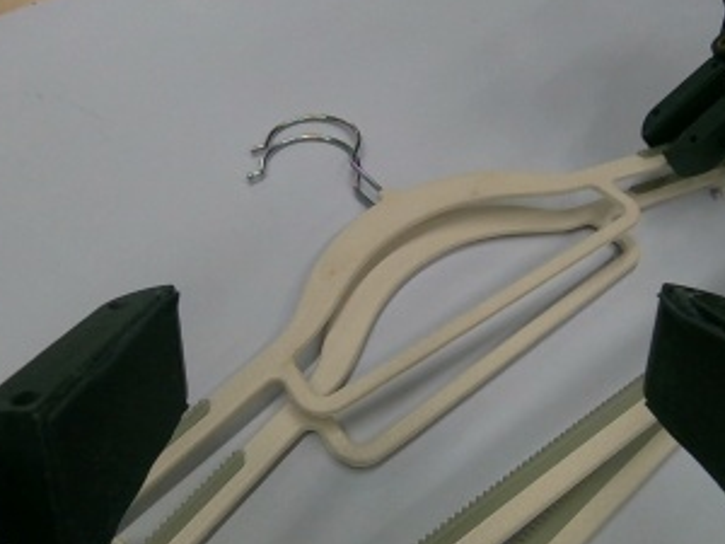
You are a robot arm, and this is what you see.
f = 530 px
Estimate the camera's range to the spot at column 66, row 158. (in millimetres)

249 millimetres

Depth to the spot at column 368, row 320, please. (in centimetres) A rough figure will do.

20 centimetres

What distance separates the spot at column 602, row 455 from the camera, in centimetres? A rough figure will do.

16 centimetres

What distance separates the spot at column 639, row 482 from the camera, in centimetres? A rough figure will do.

16 centimetres

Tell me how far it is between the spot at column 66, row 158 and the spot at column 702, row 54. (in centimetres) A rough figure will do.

37 centimetres

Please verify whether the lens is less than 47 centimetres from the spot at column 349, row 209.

yes

